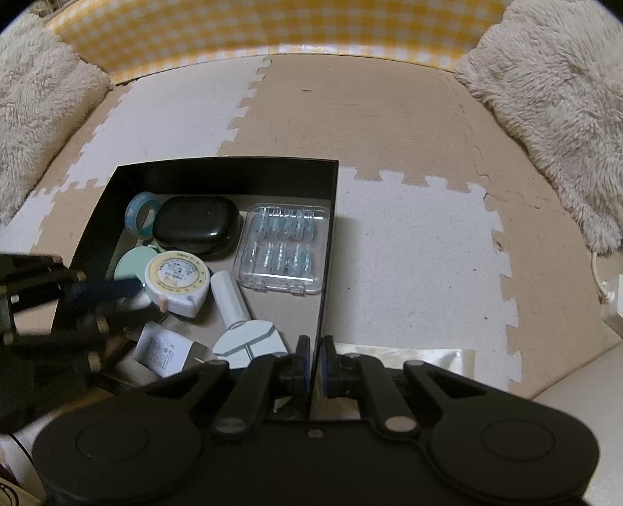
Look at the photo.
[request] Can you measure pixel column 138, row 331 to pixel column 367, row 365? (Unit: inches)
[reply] 7.3 inches
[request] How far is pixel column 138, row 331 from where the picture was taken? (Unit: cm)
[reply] 18.9 centimeters
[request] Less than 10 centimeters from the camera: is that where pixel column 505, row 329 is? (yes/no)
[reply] No
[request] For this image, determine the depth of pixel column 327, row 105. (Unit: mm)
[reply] 319 millimeters
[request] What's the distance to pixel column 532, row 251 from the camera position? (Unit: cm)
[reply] 23.2 centimeters
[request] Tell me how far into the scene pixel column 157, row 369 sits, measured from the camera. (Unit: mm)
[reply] 174 millimeters
